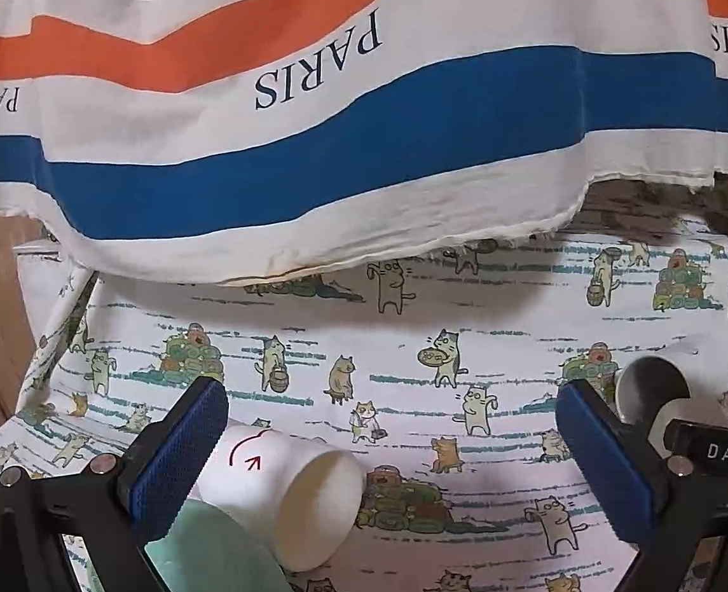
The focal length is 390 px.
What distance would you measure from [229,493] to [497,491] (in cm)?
18.0

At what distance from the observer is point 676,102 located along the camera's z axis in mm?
202

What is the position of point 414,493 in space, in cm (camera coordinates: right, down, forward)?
(3.3, 13.9, 24.8)

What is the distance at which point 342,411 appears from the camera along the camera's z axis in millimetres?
337

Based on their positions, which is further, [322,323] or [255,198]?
[322,323]

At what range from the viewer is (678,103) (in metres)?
0.201

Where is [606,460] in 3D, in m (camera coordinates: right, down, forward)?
(0.057, 0.041, 0.075)

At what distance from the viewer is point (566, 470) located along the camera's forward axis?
0.250 meters

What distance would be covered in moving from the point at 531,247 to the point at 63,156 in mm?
417

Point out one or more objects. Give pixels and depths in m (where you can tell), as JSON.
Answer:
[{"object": "mint-green cup", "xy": [226, 580]}, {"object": "striped cloth marked PARIS", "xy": [328, 65], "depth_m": 0.246}, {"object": "red arrow", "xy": [252, 461], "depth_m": 0.186}]

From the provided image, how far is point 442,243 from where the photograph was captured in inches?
8.92

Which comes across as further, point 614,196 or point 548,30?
point 614,196

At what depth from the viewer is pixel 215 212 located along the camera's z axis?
27.6 centimetres

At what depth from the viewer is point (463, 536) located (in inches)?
8.23

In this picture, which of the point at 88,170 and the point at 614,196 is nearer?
the point at 88,170

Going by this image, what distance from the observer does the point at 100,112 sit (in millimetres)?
249

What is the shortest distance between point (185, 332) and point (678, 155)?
0.469 metres

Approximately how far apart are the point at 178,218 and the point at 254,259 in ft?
0.251
